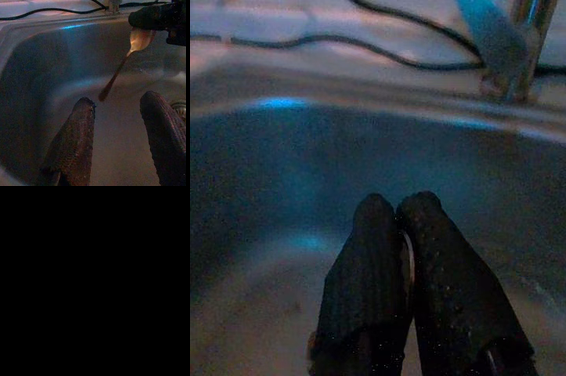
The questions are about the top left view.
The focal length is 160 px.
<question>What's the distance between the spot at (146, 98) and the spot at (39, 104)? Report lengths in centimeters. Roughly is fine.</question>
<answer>Approx. 27 cm.</answer>
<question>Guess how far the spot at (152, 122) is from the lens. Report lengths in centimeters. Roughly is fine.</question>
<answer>Approx. 8 cm.</answer>
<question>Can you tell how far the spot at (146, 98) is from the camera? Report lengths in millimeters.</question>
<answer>Approx. 92 mm.</answer>
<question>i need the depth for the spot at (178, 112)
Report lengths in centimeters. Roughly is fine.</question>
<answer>Approx. 39 cm.</answer>
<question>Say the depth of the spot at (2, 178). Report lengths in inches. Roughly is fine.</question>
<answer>Approx. 4 in.</answer>
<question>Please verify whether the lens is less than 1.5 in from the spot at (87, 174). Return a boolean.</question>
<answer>False</answer>
